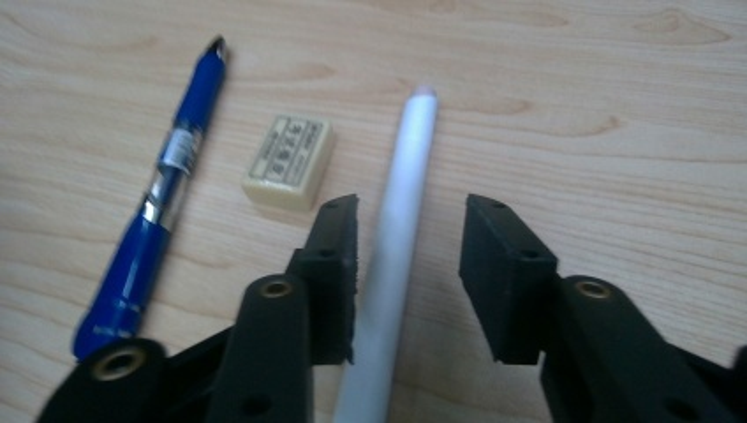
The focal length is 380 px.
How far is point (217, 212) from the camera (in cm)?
13.5
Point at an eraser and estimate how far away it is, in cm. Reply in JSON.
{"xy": [281, 180], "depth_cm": 12.6}
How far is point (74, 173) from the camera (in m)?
0.147
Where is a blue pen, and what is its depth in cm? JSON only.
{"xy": [110, 323], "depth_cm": 10.9}
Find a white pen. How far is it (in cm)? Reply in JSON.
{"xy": [372, 376], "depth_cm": 9.7}
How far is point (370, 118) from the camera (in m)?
0.154
